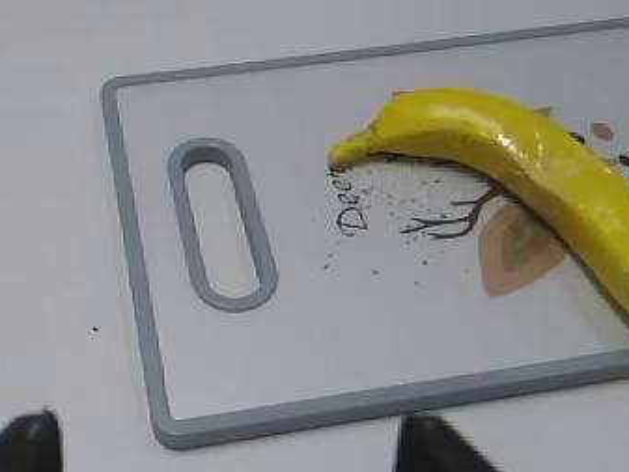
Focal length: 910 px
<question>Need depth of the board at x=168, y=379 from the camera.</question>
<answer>37.9 centimeters.</answer>
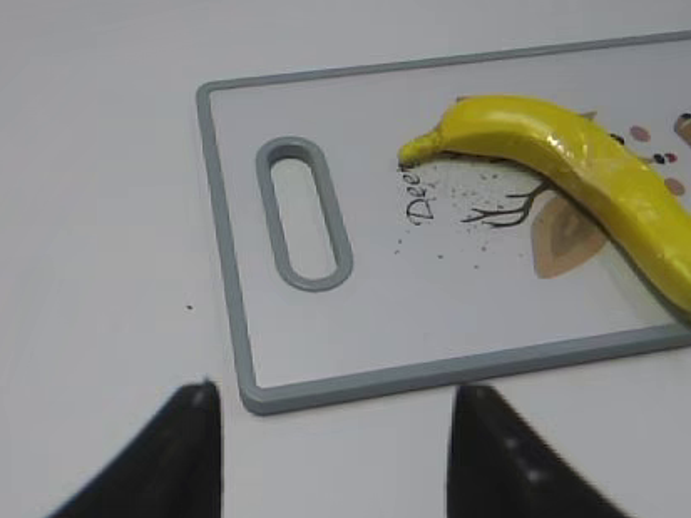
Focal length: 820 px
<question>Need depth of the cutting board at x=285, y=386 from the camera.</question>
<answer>37.0 centimeters.</answer>
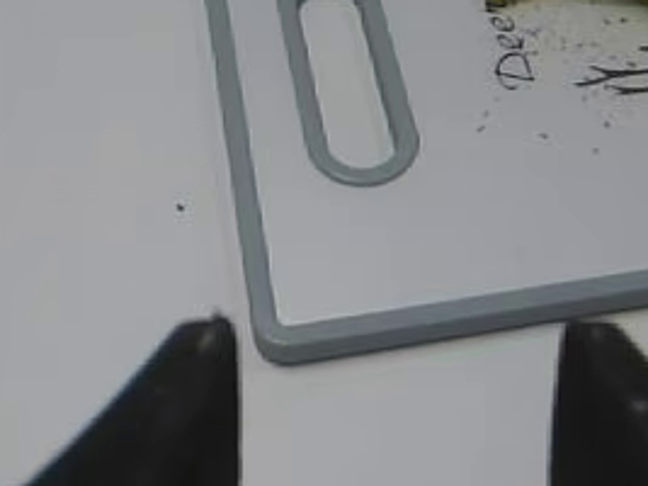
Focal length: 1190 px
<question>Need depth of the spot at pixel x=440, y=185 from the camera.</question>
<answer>40.5 centimeters.</answer>
